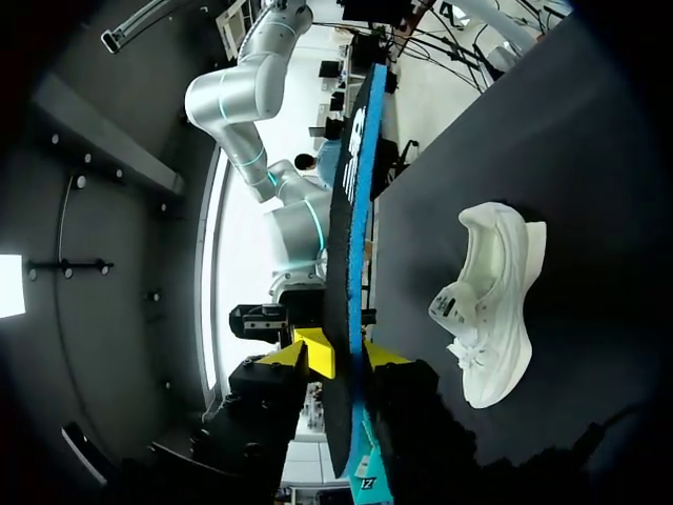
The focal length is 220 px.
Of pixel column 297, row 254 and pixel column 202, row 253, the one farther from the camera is pixel column 202, row 253.
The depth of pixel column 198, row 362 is 2.64m.
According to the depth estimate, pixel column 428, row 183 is 0.52m from the camera.
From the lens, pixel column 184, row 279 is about 2.66m away.
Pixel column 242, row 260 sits 3.11m from the camera.
